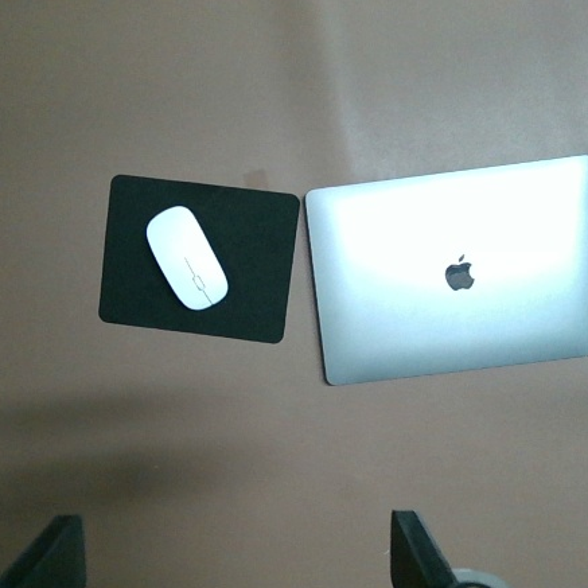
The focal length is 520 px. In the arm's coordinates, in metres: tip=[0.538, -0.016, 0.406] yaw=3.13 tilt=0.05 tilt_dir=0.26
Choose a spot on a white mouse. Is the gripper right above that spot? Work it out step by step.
White mouse: pixel (180, 248)
Going straight down, the gripper lands at: (283, 345)
Gap right in the picture ~ -0.104 m
Gap up in the picture ~ 0.108 m
Picture right, in the arm's axes = (cos(yaw), sin(yaw)) = (cos(3.13), sin(3.13)) = (-1.000, 0.012)
Picture up, in the arm's axes = (-sin(yaw), cos(yaw)) = (-0.012, -1.000)
Move = gap right * picture right + gap up * picture up = -0.104 * (-1.000, 0.012) + 0.108 * (-0.012, -1.000) = (0.103, -0.109) m
Goal = tip + move = (0.538, -0.016) + (0.103, -0.109) = (0.641, -0.125) m
Distance to move = sqrt(0.103**2 + (-0.109)**2) = 0.150 m
Lined up (within 0.02 m)? 0.150 >= 0.02, so no
